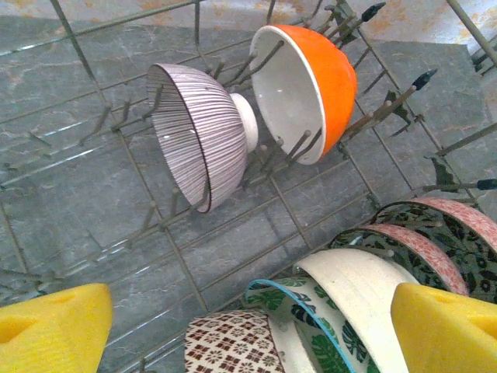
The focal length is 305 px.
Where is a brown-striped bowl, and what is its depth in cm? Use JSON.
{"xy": [197, 132], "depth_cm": 17.8}
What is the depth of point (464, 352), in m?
0.06
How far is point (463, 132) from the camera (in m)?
0.40
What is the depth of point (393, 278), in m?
0.19
